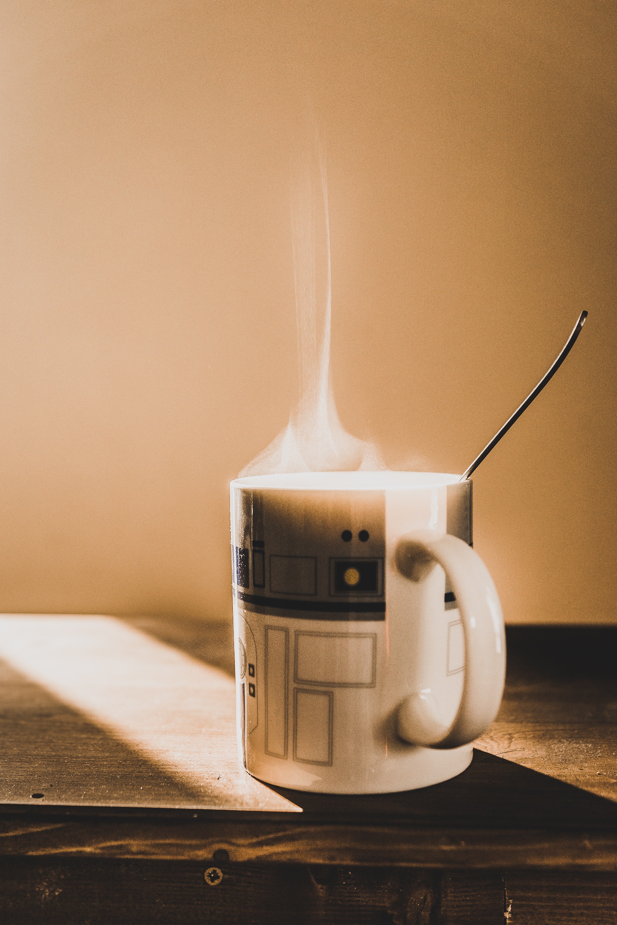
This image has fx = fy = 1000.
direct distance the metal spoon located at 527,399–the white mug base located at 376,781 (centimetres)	14
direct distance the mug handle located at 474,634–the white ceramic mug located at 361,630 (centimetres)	4
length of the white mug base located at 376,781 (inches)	3
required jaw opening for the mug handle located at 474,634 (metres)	0.04
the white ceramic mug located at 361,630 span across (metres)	0.09
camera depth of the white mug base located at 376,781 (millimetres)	321
